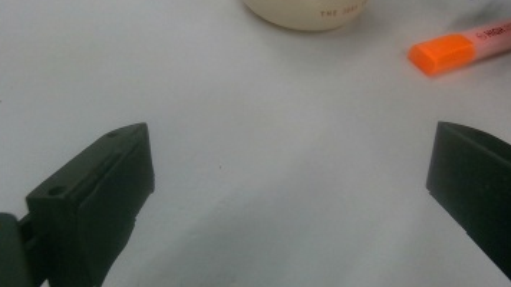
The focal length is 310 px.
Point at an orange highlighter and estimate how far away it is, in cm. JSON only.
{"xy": [438, 55], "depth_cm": 20.6}
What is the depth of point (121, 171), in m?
0.07
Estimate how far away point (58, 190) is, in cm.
6.0
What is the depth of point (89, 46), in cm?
19.8
